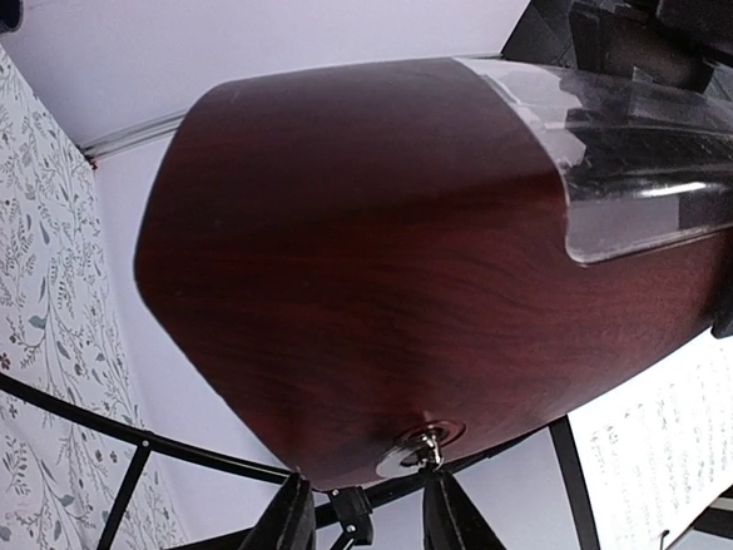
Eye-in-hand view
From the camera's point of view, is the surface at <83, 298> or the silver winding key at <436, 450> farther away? surface at <83, 298>
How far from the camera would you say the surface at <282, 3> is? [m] 0.585
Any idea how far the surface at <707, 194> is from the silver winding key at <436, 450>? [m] 0.081
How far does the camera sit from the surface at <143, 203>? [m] 0.702
